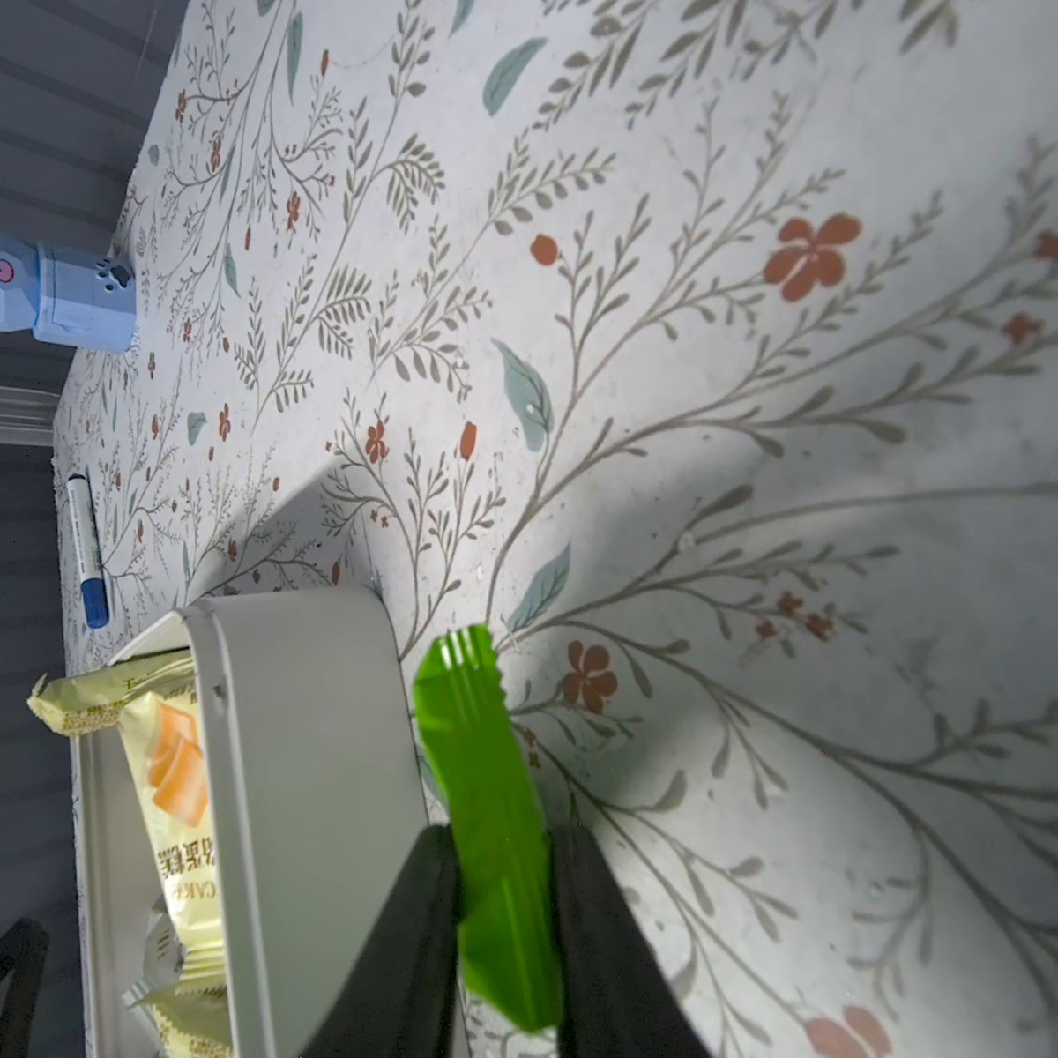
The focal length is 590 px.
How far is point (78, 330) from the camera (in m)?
0.431
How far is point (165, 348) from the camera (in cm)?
38.7
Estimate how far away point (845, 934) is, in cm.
10.0
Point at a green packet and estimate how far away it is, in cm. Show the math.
Position in the image: (480, 750)
Opposite edges: (454, 839), (544, 822)
Apparent size = sqrt((544 - 454)^2 + (839 - 822)^2) = 92 px
Real size: about 1.3 cm
Distance = focal length * real size / apparent size = 590 * 1.3 / 92 = 8.3 cm
